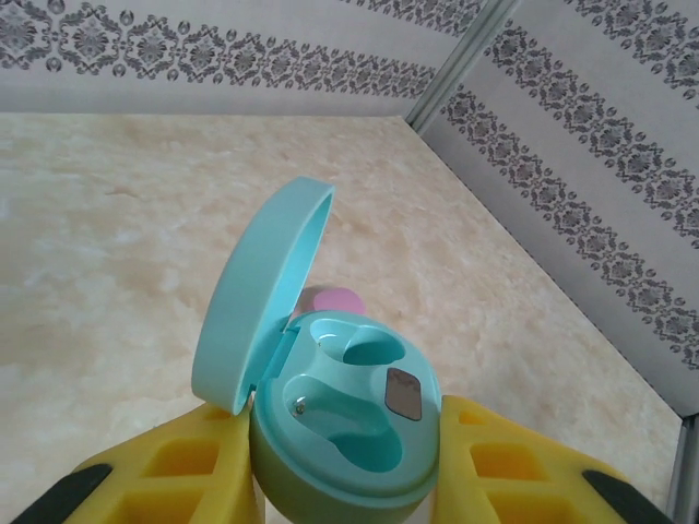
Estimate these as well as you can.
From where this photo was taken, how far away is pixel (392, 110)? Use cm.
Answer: Pixel (392, 110) sits about 84.4cm away.
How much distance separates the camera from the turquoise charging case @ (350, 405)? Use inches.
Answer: Roughly 3.5in from the viewpoint.
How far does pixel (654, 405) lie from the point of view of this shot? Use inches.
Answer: I'd estimate 25.3in.
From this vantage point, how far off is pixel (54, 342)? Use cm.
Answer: 29.5cm.
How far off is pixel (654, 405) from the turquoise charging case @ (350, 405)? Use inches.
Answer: I get 29.5in.
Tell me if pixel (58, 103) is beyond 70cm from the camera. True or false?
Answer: False
